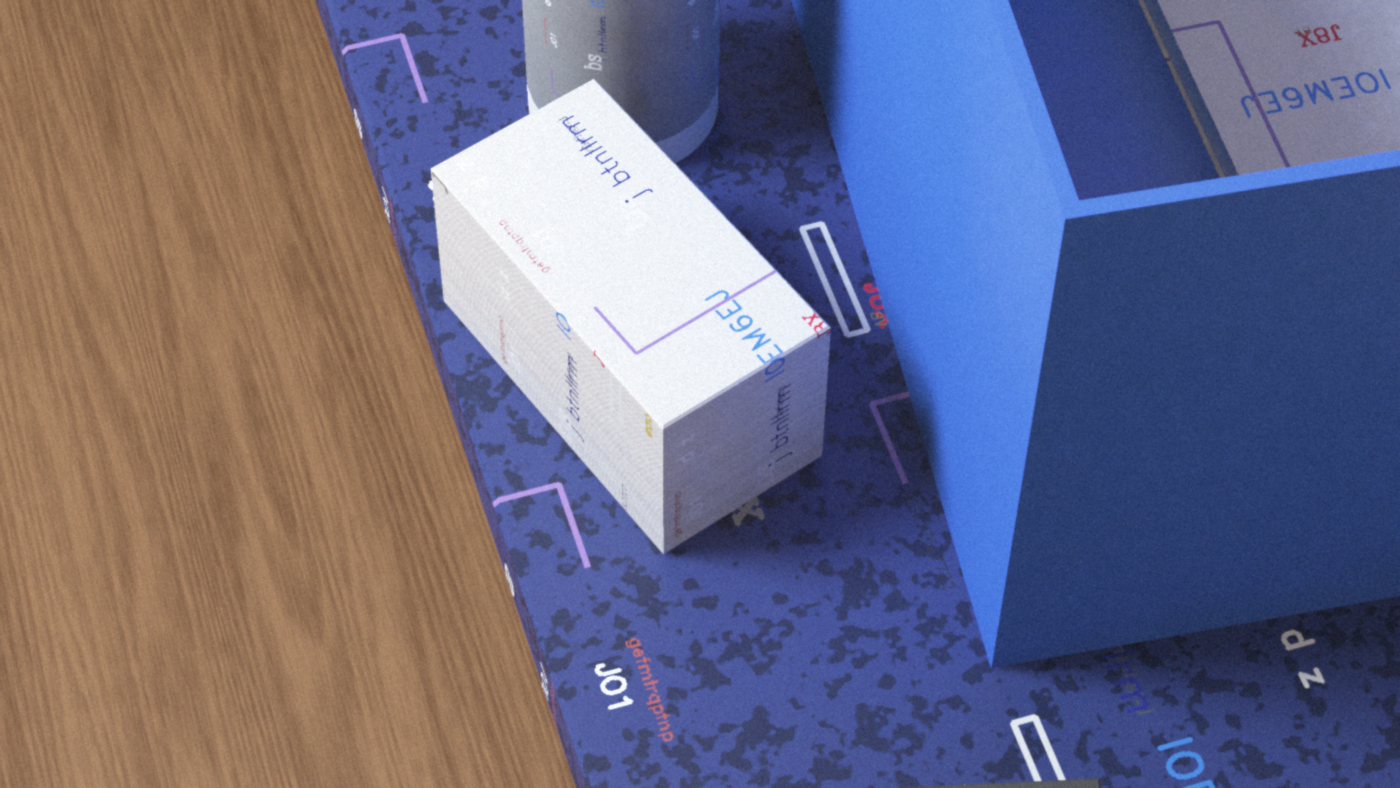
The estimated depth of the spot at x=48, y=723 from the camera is 1999 mm.
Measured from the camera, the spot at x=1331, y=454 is 892 mm away.
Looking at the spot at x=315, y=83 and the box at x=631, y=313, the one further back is the spot at x=315, y=83.
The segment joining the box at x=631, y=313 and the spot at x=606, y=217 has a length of 38 mm.
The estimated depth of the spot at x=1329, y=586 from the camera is 956 mm.
